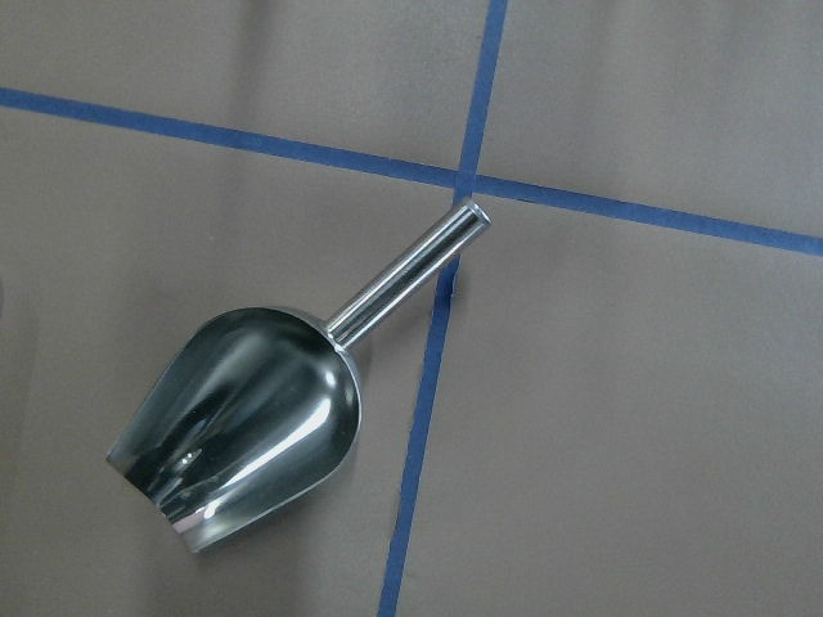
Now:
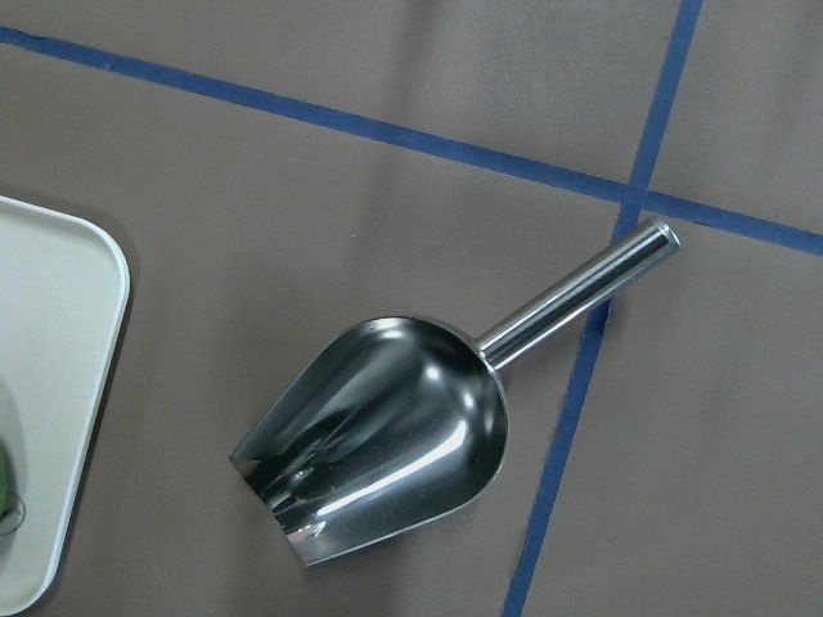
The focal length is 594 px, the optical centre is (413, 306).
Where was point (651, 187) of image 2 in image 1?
[478, 171]
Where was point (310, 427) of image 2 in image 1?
[183, 418]
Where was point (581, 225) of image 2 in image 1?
[421, 211]
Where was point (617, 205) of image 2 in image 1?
[451, 189]
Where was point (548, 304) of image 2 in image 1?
[384, 283]
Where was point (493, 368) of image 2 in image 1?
[341, 347]
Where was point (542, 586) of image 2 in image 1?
[418, 541]
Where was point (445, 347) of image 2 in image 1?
[299, 331]
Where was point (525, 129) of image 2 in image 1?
[361, 127]
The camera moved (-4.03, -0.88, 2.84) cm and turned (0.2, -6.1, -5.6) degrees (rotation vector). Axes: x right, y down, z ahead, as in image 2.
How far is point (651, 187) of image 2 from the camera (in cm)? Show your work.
Match in image 1: (478, 171)
Lens distortion: small
With the camera's turn undone = (478, 171) rotated by (-0.2, 6.1, 5.6) degrees = (556, 181)
Parallax in x = 556 - 651 = -95 px
Pixels from centre = 556 - 413 = 143 px
Depth = (focal length * move right - pixels from centre * move ahead) / parallax = (594 * (-4.03) - 143 * 2.84) / (-95) = (-2393.82 - 406.12) / (-95) = -2799.94 / (-95) = 29.5 cm
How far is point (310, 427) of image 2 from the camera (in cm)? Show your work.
Match in image 1: (183, 418)
Lens distortion: small
With the camera's turn undone = (183, 418) rotated by (-0.2, 6.1, 5.6) degrees = (243, 397)
Parallax in x = 243 - 310 = -67 px
Pixels from centre = 243 - 413 = -170 px
Depth = (focal length * move right - pixels from centre * move ahead) / parallax = (594 * (-4.03) - (-170) * 2.84) / (-67) = (-2393.82 - (-482.8)) / (-67) = -1911.02 / (-67) = 28.5 cm
